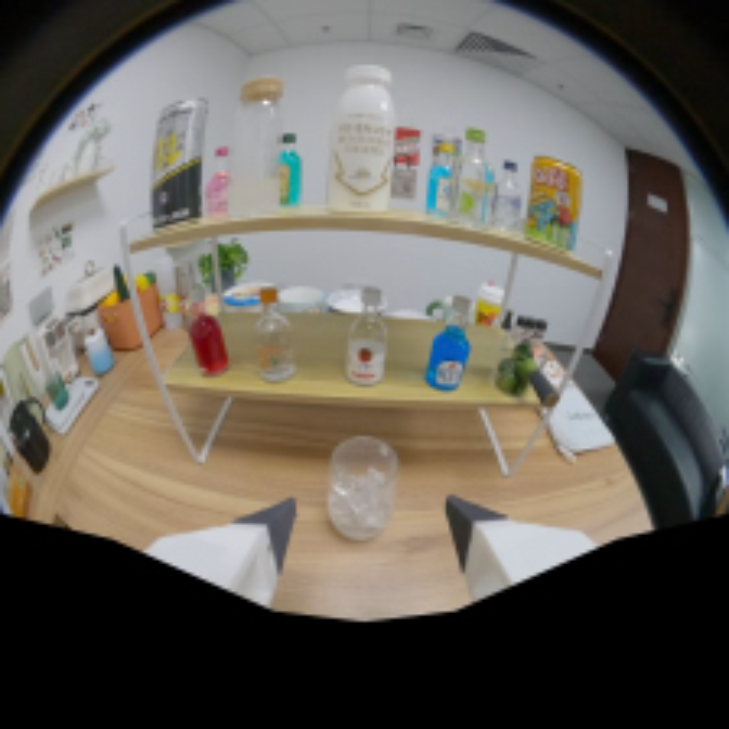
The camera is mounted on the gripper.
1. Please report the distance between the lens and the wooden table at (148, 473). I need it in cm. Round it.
33
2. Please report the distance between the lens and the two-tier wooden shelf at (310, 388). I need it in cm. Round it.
29
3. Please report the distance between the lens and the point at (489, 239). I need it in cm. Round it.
19
